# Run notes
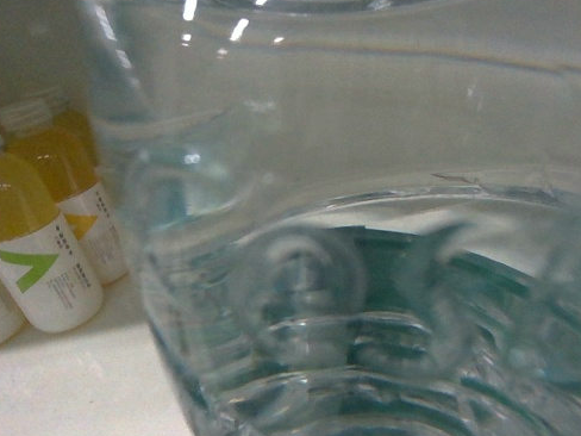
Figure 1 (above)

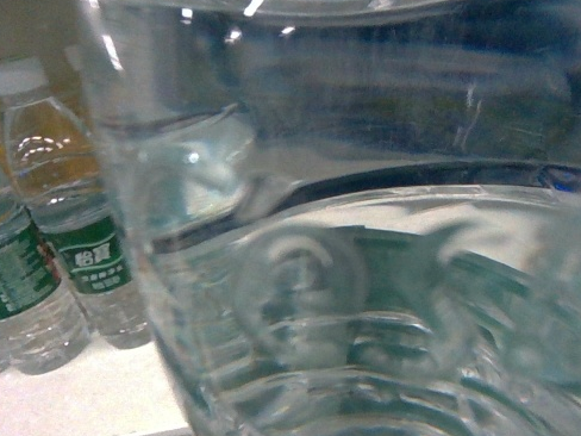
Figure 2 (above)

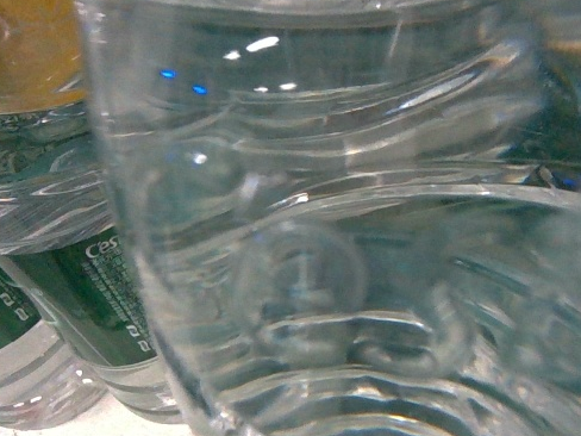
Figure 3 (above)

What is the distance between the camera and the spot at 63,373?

Roughly 19.6 centimetres.

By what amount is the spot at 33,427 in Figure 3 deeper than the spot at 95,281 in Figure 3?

8.1 centimetres more distance.

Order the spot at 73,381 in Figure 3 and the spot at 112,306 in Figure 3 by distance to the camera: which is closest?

Closer: the spot at 112,306 in Figure 3

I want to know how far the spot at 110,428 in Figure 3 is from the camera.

Maybe 21.0 centimetres.

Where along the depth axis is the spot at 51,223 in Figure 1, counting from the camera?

Depth: 41.4 centimetres.

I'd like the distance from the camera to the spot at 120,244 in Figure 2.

I'd estimate 35.5 centimetres.

